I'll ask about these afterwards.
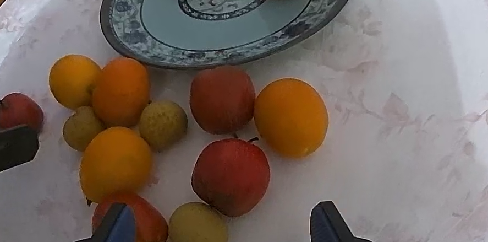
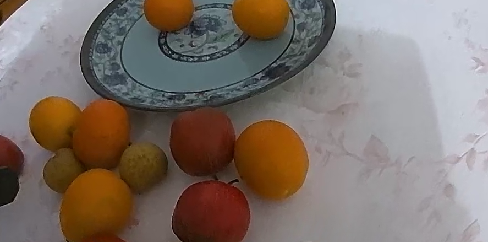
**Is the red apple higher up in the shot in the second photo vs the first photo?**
No

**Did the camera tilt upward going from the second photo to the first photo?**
No

